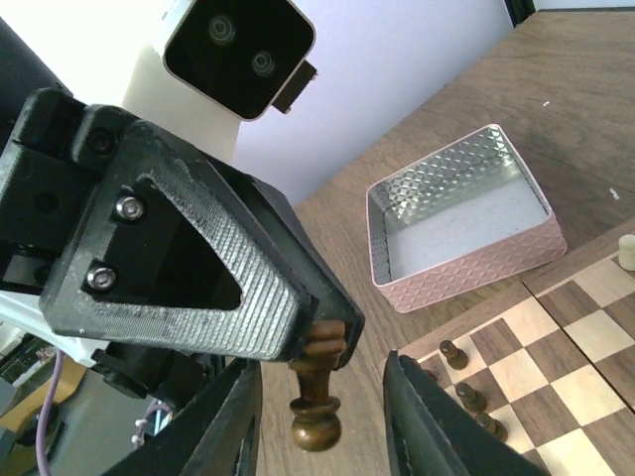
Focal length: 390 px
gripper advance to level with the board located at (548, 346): 15 centimeters
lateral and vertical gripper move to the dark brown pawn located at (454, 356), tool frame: Right 10 centimeters; down 14 centimeters
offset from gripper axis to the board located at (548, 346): Right 16 centimeters; down 12 centimeters
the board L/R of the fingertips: Right
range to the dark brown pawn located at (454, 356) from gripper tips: 23 centimeters
